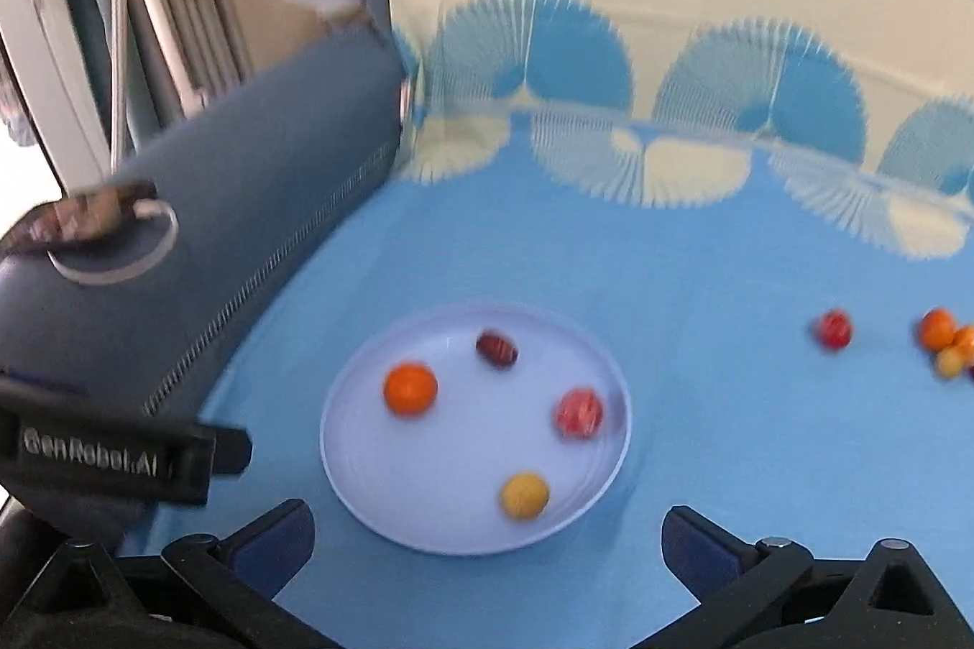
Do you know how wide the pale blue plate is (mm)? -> 195 mm
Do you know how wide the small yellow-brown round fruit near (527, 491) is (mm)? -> 28 mm
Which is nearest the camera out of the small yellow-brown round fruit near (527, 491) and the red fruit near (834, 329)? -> The small yellow-brown round fruit
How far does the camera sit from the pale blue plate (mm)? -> 326 mm
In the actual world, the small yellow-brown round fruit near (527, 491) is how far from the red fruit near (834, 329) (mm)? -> 273 mm
